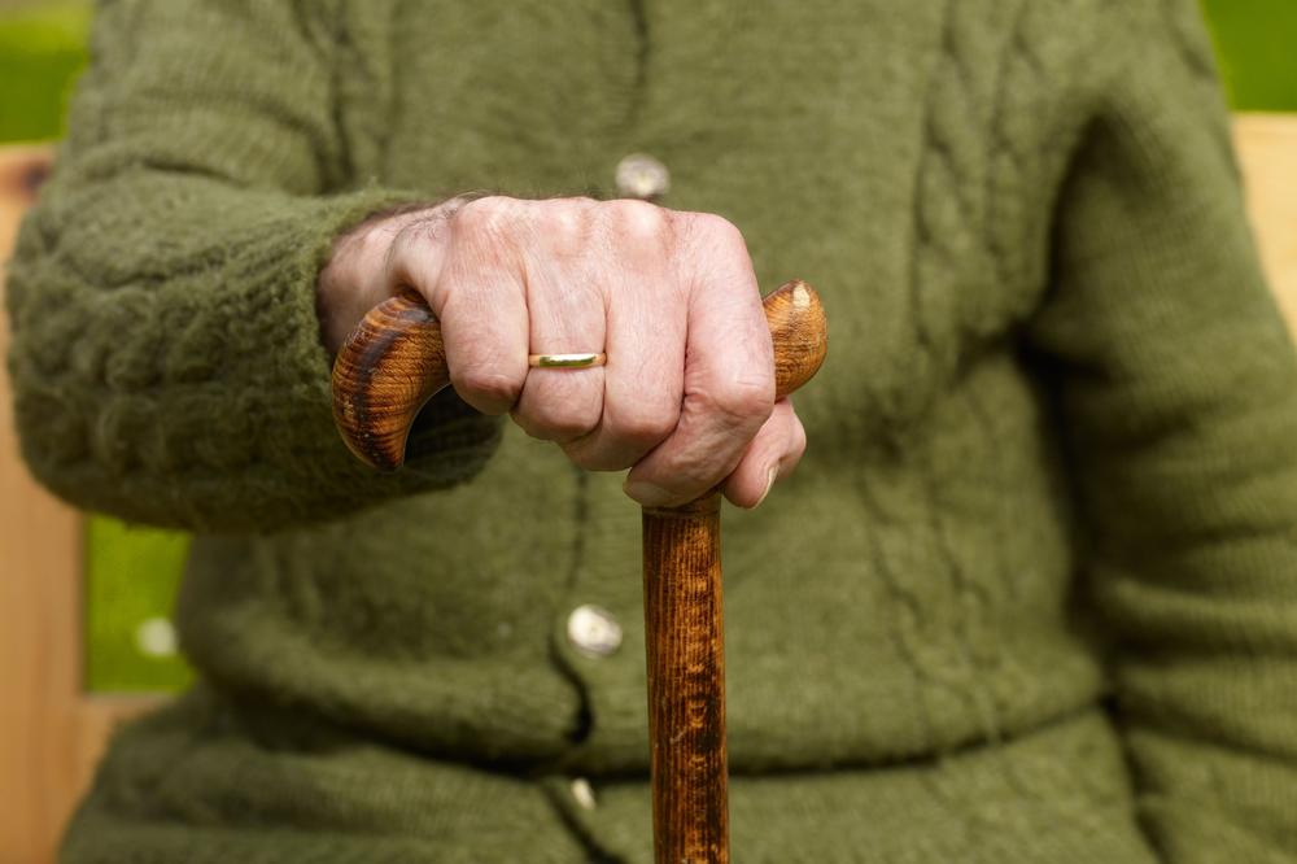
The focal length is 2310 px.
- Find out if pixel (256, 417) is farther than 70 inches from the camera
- No.
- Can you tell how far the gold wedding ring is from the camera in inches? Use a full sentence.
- In camera coordinates, the gold wedding ring has a depth of 23 inches.
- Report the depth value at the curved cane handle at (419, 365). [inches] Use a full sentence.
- Measured from the camera, the curved cane handle at (419, 365) is 24 inches away.
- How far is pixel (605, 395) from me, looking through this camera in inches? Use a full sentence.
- The camera sees pixel (605, 395) at a depth of 24 inches.
